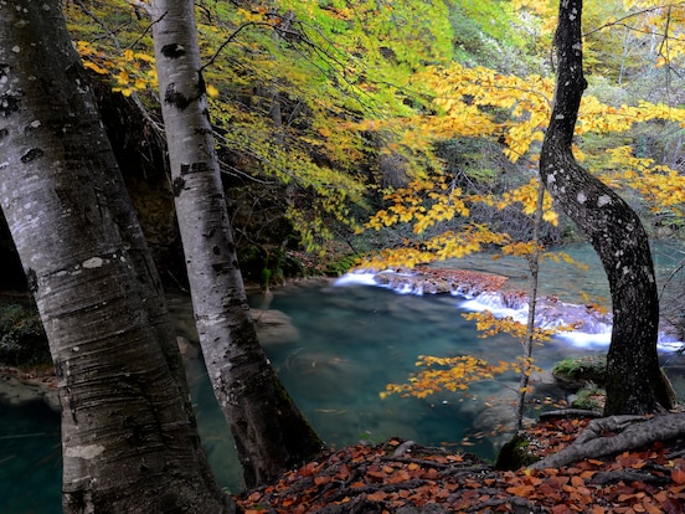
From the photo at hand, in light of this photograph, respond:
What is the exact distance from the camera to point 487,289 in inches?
531

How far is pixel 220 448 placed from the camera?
245 inches

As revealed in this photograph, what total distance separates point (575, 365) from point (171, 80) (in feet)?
27.0

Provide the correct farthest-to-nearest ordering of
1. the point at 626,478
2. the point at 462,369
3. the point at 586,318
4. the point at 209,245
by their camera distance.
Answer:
the point at 586,318, the point at 462,369, the point at 209,245, the point at 626,478

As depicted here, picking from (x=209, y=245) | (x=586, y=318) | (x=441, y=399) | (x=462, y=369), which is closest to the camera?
(x=209, y=245)

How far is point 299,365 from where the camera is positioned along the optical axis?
29.6 feet

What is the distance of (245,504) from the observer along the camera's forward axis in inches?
112

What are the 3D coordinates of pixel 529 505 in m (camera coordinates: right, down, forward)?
(0.97, 1.29, 2.22)

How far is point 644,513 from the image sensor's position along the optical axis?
6.58ft

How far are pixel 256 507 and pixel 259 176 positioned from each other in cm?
1171

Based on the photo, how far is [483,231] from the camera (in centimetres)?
562

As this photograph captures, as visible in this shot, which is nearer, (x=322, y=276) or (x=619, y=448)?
(x=619, y=448)

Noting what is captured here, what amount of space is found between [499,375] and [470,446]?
2.66 m

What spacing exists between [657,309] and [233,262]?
305cm

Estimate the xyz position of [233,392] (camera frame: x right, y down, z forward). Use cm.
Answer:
(-86, 108, 338)

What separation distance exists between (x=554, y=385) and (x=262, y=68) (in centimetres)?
738

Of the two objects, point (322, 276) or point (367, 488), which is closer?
point (367, 488)

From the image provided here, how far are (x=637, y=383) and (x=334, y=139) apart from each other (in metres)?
7.19

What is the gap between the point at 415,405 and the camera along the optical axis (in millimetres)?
7657

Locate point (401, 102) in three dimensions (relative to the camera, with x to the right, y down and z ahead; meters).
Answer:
(0.69, -1.81, 5.00)

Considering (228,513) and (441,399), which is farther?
(441,399)

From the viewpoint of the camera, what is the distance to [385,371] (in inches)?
352

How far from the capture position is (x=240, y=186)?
13.5 meters
